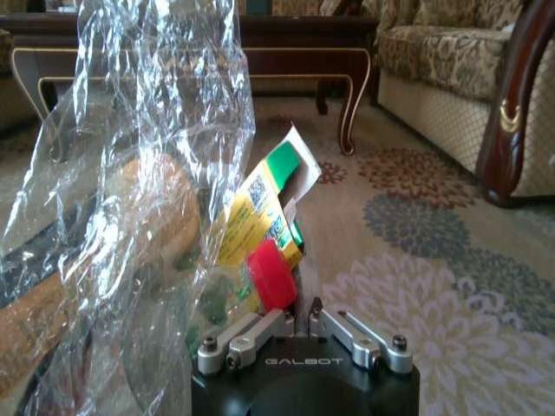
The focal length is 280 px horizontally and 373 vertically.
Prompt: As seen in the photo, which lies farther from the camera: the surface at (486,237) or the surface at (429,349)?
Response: The surface at (486,237) is the farther one.

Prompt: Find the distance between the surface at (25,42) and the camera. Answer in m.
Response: I'd estimate 1.271 m.

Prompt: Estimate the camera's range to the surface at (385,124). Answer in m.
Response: It's 1.986 m away.

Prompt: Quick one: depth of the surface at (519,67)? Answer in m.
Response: The camera is 1.020 m from the surface at (519,67).

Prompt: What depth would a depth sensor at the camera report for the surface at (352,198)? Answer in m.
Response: Looks like 1.193 m.

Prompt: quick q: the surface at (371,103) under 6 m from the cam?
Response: Yes

